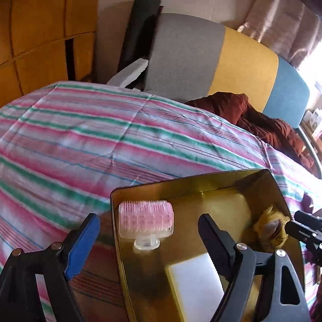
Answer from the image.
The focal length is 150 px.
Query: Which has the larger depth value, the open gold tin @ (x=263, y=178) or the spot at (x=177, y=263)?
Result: The open gold tin @ (x=263, y=178).
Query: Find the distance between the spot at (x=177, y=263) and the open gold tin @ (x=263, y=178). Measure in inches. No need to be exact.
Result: Approximately 9 in.
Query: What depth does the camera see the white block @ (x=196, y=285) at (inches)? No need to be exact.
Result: Approximately 5 in.
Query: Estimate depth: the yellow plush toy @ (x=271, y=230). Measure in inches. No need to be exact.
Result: Approximately 7 in.
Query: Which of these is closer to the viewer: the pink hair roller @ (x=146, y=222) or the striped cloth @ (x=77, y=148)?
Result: The pink hair roller.
